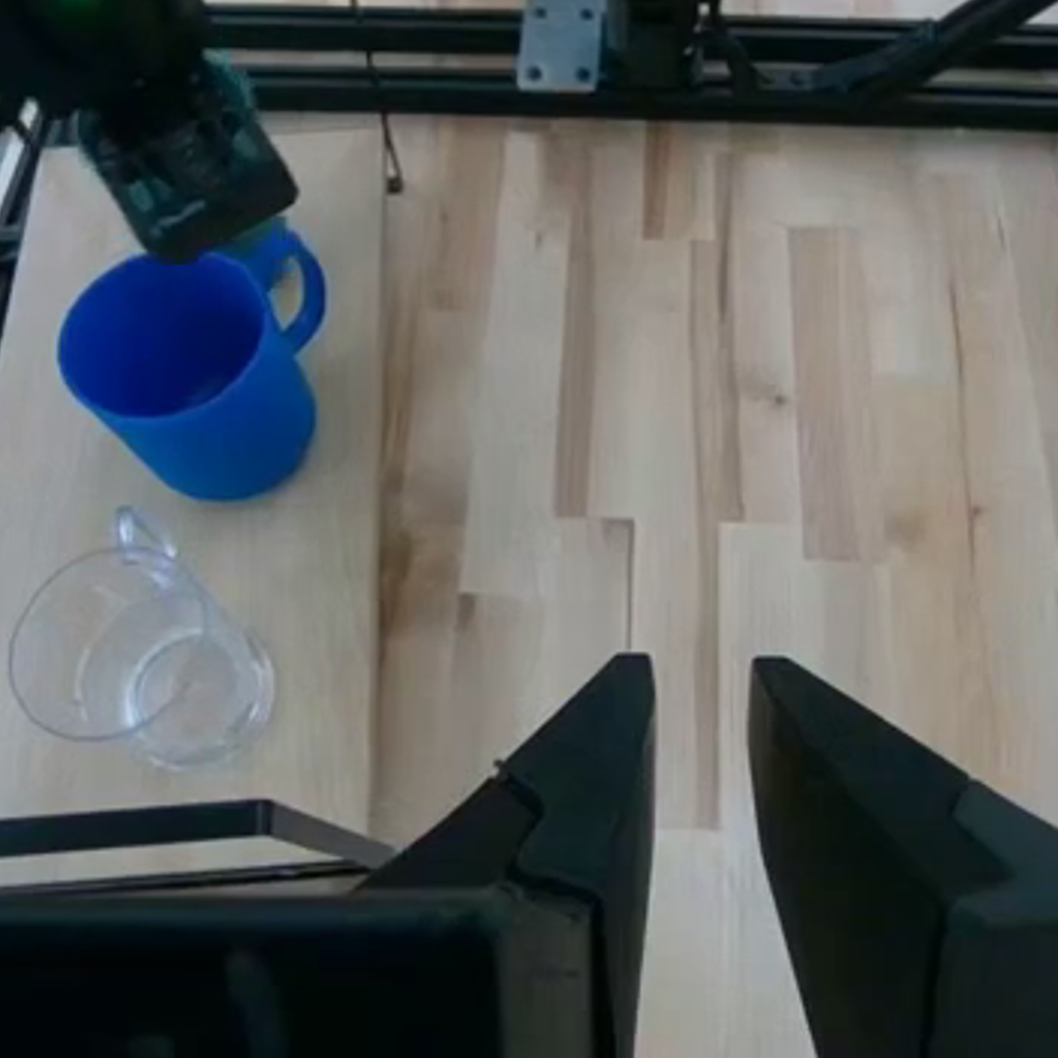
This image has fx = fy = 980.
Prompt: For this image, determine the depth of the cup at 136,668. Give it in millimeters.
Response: about 431 millimeters

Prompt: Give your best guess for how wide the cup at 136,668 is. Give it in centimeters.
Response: about 8.3 centimeters

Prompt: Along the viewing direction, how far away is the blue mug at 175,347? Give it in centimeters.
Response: about 45.3 centimeters

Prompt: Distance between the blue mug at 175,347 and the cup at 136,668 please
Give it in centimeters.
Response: about 14.9 centimeters

